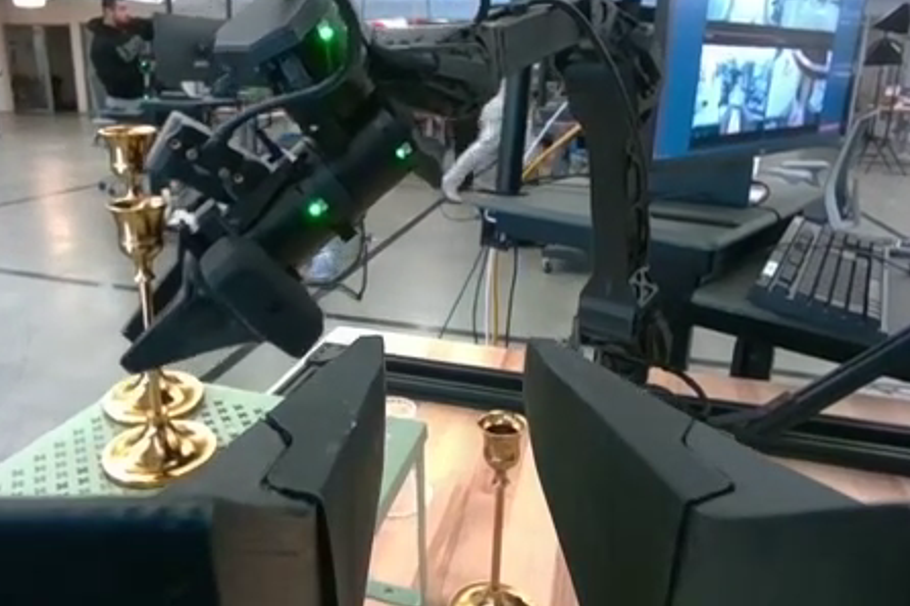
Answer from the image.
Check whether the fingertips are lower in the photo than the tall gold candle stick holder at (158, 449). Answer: no
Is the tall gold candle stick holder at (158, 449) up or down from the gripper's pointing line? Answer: down
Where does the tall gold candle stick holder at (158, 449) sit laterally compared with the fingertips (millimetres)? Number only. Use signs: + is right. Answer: -156
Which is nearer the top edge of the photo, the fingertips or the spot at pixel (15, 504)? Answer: the fingertips
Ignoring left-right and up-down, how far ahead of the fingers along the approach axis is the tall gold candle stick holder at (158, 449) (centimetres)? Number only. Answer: 24
